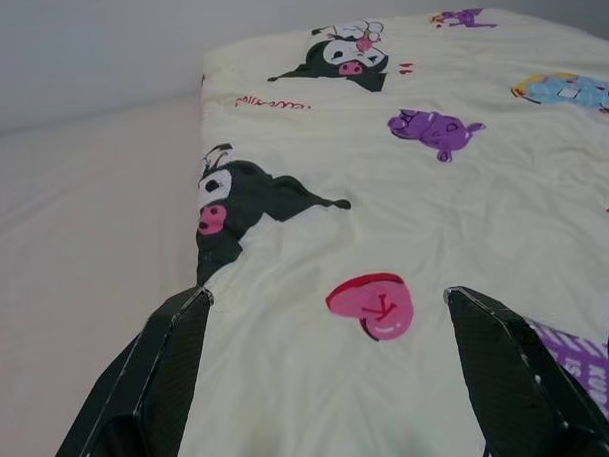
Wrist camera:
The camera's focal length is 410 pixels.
- Would you say point [398, 268] or point [463, 24] is farther from the camera?
(A) point [463, 24]
(B) point [398, 268]
- (A)
- Point [286, 317] and point [490, 371]: which of them is farther from the lens?
(A) point [490, 371]
(B) point [286, 317]
- (B)
- Say which is more distant from the camera: point [135, 369] or point [239, 27].
(A) point [135, 369]
(B) point [239, 27]
- (B)
- Point [575, 307] is how far from the camera?
(A) 67 cm
(B) 31 cm
- (B)
